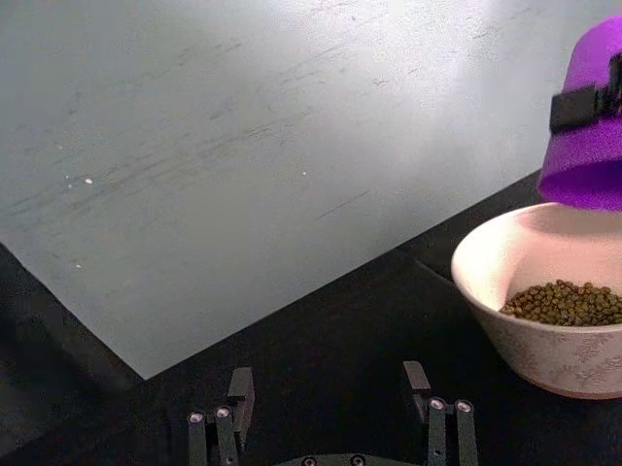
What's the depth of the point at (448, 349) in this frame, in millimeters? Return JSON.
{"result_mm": 301}
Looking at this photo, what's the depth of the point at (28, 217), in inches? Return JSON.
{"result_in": 22.8}
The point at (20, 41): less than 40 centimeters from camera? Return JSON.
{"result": false}
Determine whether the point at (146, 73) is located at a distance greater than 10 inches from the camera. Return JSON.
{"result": true}
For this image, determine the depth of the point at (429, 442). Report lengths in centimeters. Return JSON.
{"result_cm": 14.1}
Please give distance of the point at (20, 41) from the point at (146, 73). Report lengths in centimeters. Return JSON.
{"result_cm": 15.8}
